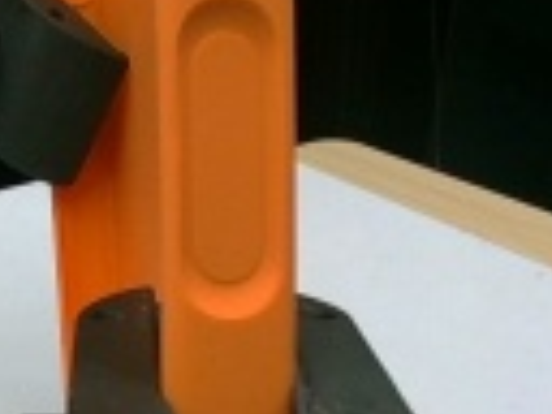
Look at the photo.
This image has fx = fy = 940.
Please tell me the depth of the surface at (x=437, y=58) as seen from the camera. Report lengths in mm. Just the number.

1661

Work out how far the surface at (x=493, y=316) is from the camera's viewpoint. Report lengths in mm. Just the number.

430

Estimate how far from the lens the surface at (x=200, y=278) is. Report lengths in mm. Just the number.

80

